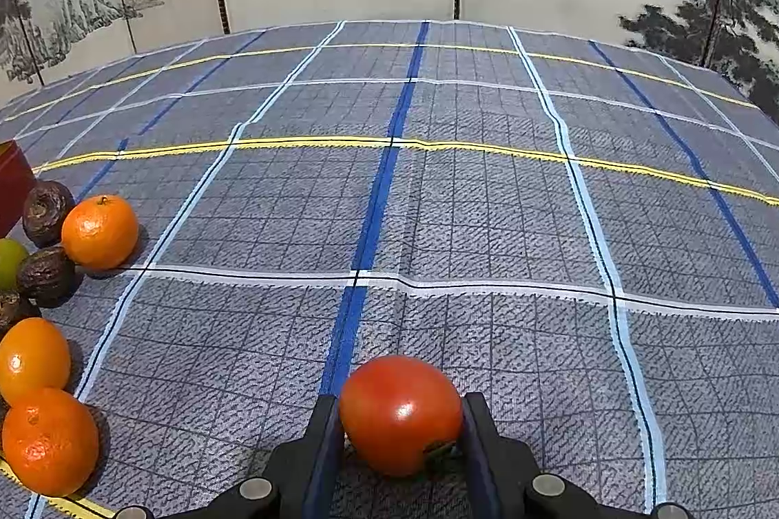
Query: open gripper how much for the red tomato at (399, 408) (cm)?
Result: Approx. 3.0 cm.
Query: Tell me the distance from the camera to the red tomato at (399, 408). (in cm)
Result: Approx. 10.0 cm.
